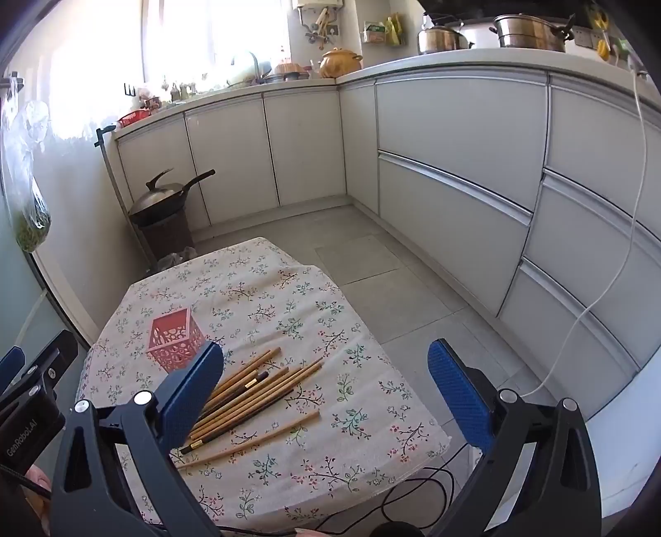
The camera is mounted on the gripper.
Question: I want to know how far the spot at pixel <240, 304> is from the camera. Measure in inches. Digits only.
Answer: 20.0

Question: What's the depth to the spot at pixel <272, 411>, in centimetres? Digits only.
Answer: 31.6

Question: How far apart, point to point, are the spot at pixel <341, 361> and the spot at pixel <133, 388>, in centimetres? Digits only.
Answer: 38.8

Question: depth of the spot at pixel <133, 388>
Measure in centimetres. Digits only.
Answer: 33.1

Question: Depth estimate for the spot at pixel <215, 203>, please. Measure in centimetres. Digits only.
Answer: 125.1

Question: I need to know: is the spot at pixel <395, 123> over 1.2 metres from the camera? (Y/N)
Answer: N

